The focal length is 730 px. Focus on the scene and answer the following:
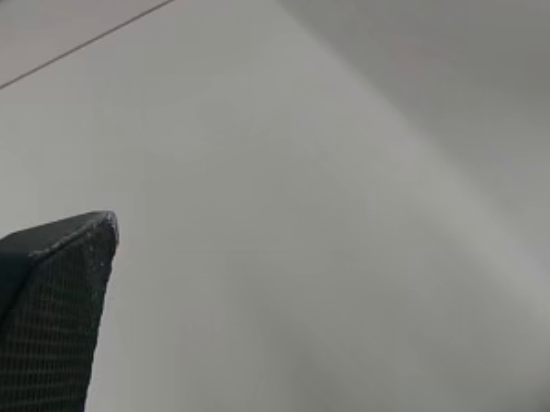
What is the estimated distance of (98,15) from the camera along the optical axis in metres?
0.32

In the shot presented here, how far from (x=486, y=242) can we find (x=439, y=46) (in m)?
0.09

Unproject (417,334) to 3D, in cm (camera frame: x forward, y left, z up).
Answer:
(22.3, -4.3, -3.9)

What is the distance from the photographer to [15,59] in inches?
12.26

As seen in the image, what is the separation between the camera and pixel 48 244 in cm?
8.1

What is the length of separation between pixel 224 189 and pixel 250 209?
13 millimetres

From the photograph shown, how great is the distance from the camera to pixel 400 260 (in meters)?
0.24

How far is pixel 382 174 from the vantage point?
0.26m

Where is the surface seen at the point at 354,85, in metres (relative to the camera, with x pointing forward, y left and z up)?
(0.281, -0.031, 0.048)

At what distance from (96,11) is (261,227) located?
140 millimetres

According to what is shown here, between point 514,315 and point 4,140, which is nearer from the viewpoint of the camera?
point 514,315

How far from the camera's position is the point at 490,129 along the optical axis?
263 mm

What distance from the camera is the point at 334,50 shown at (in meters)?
0.29

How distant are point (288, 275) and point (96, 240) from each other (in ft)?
0.49

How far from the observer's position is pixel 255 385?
8.59 inches

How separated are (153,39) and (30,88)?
55 millimetres

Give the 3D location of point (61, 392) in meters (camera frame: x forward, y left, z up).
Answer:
(0.081, 0.023, -0.020)

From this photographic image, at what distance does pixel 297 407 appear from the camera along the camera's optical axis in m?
0.21

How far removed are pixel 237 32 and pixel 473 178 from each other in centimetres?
11.8
